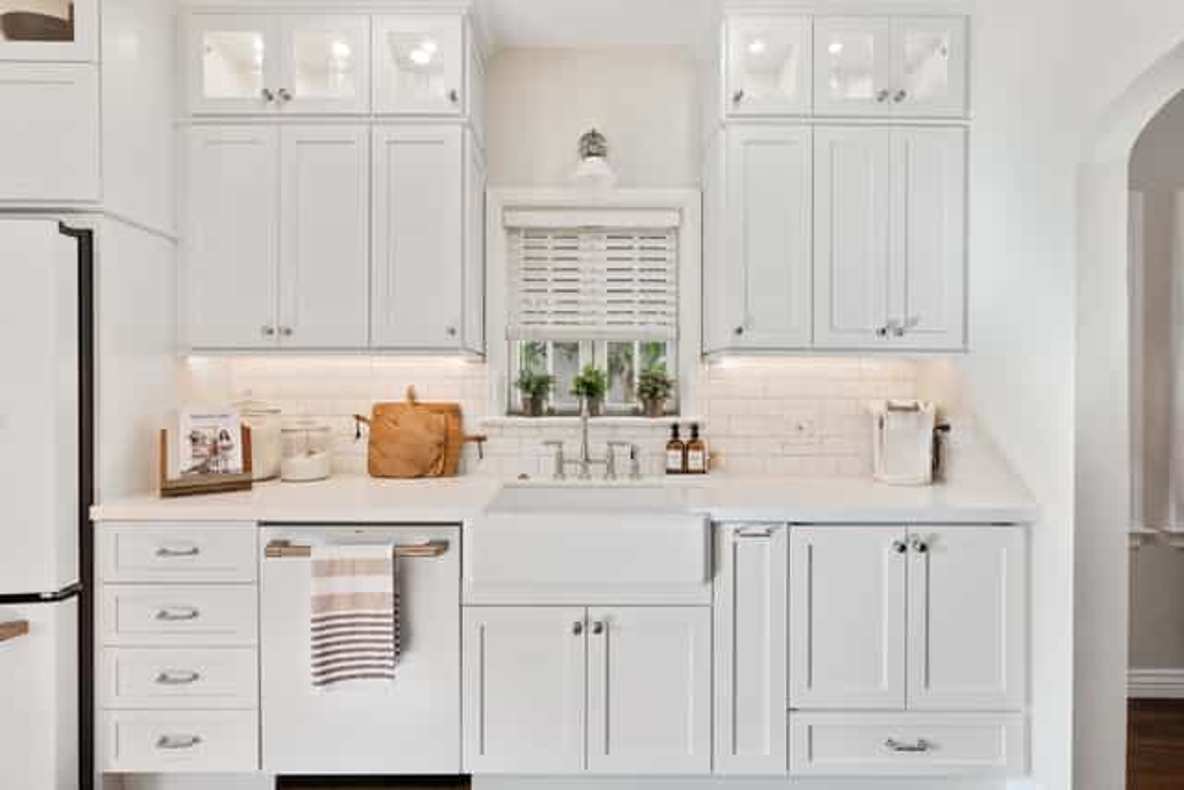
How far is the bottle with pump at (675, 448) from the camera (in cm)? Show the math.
Edges: (676, 422), (675, 474)
Actual size ≈ 21.2 cm
Size in the image = √((676 - 675)² + (474 - 422)²) = 52 px
Focal length ≈ 710 px
Depth = focal length · actual size / size in the image = 710 · 21.2 / 52 = 289.5 cm
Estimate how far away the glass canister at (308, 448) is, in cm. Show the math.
Edges: (305, 422), (305, 481)
Actual size ≈ 24.5 cm
Size in the image = 481 - 422 = 59 px
Depth = focal length · actual size / size in the image = 710 · 24.5 / 59 = 294.8 cm
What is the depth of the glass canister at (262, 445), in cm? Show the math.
Edges: (253, 399), (269, 480)
Actual size ≈ 32.2 cm
Size in the image = √((269 - 253)² + (480 - 399)²) = 83 px
Depth = focal length · actual size / size in the image = 710 · 32.2 / 83 = 275.4 cm
